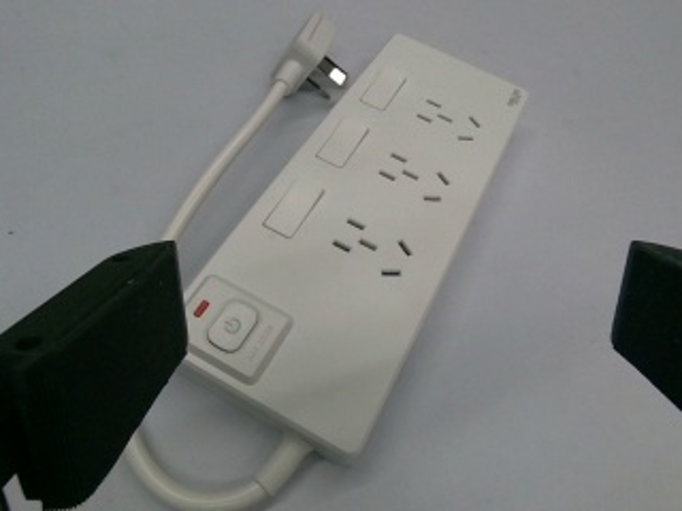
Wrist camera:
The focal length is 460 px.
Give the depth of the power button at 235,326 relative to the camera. Close to 0.170 meters.
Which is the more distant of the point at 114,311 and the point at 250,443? The farther one is the point at 250,443.
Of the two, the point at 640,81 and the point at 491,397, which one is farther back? The farther one is the point at 640,81.
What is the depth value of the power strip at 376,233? Its depth is about 0.197 meters.
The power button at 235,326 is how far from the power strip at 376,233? Best guess: 0.069 meters.
